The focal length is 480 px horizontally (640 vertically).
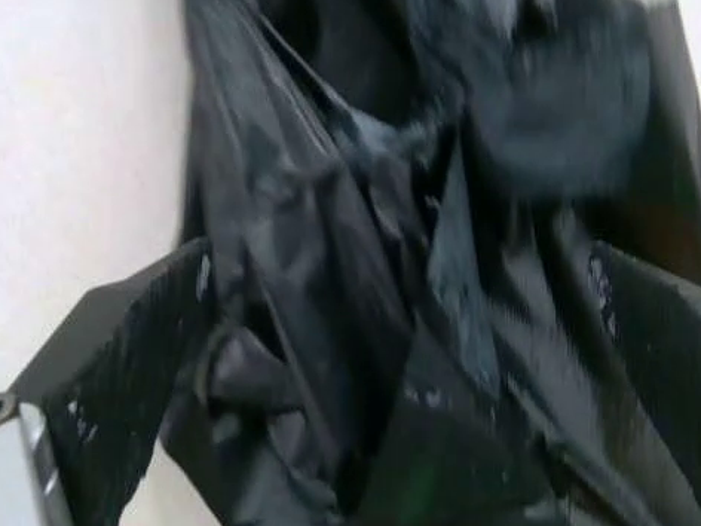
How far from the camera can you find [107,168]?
0.695ft

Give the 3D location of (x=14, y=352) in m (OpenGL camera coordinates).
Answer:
(-0.145, -0.029, -0.208)

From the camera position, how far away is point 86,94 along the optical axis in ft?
0.668

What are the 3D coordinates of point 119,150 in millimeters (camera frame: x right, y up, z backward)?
(-102, 37, -212)

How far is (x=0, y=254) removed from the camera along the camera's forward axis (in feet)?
0.656

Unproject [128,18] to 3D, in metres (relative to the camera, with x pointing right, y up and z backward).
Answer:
(-0.095, 0.079, -0.205)

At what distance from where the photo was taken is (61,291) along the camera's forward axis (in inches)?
8.37

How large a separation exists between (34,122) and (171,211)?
60 mm

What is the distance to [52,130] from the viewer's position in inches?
7.87

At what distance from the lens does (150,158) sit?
0.717 ft

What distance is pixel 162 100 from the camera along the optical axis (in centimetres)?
21.7

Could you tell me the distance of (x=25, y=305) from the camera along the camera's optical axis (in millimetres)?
207

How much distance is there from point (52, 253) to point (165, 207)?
48 mm

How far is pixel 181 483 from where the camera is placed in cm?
25.6
